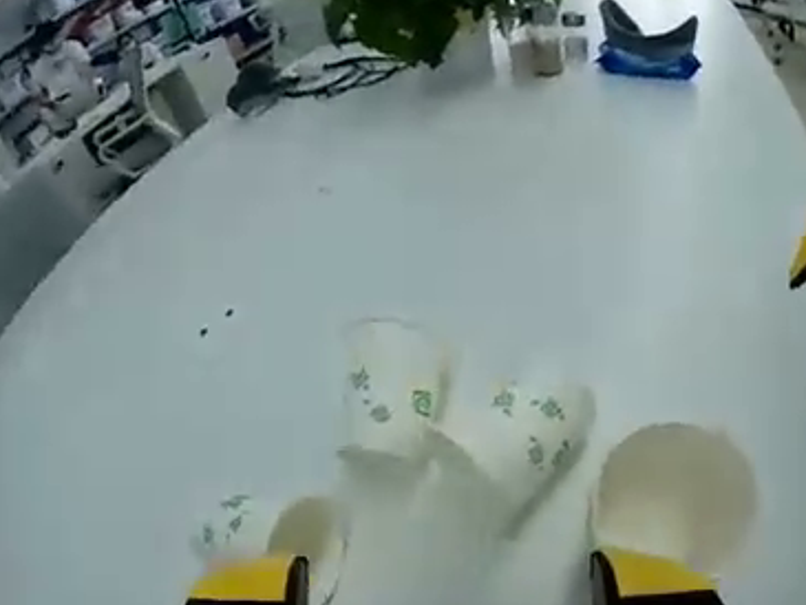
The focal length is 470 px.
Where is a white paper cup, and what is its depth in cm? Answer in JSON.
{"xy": [524, 431], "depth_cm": 23.9}
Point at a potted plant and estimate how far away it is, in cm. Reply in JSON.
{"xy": [420, 1], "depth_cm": 55.0}
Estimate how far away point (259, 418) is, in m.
0.353
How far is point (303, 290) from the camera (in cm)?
43.9
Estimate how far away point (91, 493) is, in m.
0.334
